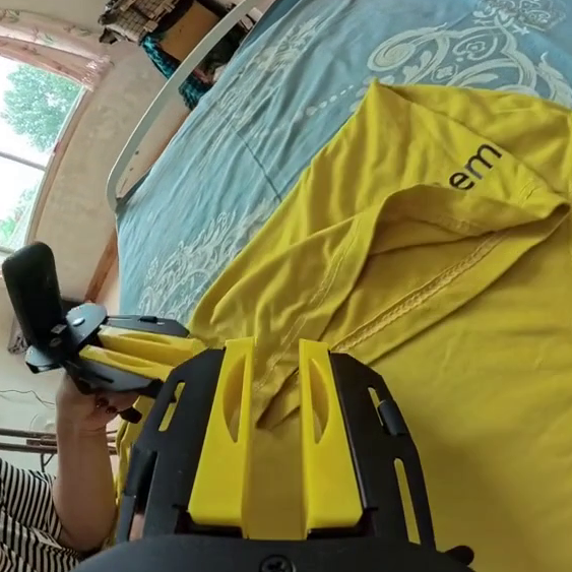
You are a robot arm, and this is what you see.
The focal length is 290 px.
- Please report the distance between the lens and the spot at x=192, y=100. A rough figure will do. Tell me briefly.
- Close to 233 centimetres.
- Can you tell if the spot at x=329, y=192 is closer to the camera than the spot at x=73, y=202? Yes or no?
- yes
- From the camera, how far is the spot at x=287, y=361? A rough figure will do. Tell me briefly.
- Approximately 23 centimetres.
- Depth to the spot at x=496, y=169, please. A rough figure will do. Answer in a sentence.
- It's 16 centimetres away.
